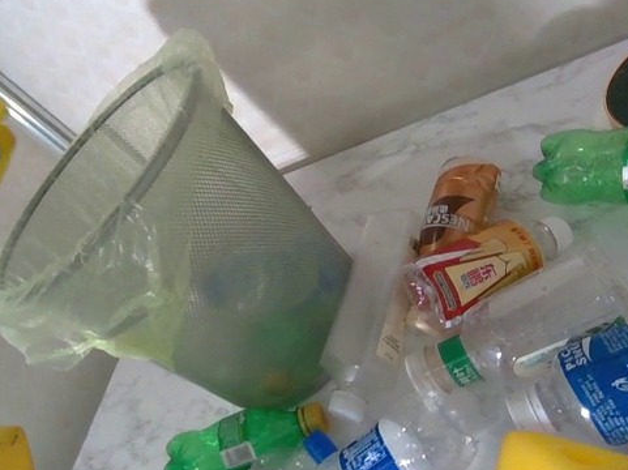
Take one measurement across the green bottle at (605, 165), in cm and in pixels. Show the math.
Physical size ~ 5.4 cm
Opposite edges: (605, 131), (605, 201)
Size in pixels = 201 - 131 = 70 px
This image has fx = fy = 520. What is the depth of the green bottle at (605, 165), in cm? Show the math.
Distance from the camera = focal length * physical size / size in pixels = 520 * 5.4 / 70 = 40.1 cm
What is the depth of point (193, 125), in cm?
36.8
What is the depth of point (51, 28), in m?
0.710
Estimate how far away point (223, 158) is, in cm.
39.3
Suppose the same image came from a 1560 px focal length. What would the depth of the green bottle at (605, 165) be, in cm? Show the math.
Distance from the camera = focal length * physical size / size in pixels = 1560 * 5.4 / 70 = 120.3 cm
